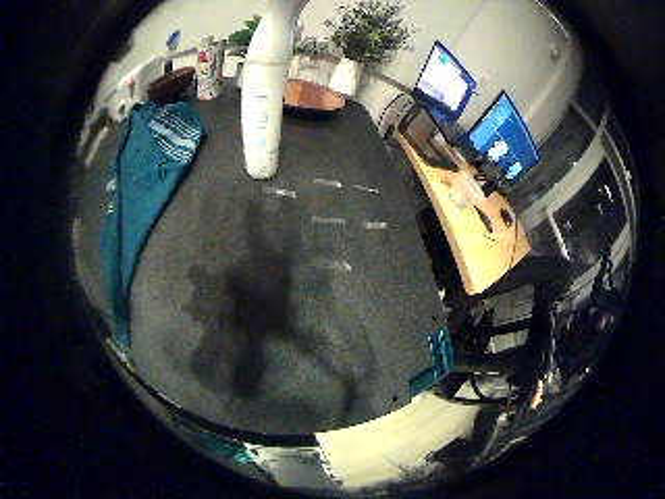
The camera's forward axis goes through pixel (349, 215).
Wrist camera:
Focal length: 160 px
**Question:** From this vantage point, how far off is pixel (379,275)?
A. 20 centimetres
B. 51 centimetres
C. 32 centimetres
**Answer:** A

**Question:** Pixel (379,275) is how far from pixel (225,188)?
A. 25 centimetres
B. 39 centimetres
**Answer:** A

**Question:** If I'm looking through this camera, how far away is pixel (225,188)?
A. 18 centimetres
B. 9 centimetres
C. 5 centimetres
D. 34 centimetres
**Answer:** A

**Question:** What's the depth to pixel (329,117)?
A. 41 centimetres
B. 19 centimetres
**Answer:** A

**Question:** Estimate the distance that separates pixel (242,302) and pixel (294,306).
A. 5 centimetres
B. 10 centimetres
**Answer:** A

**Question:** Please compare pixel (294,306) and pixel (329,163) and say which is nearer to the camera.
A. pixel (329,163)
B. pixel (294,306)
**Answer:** B

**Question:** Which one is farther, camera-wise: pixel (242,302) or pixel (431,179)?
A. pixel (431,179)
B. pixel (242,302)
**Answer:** A

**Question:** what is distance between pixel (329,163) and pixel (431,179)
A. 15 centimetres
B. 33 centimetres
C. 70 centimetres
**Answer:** B

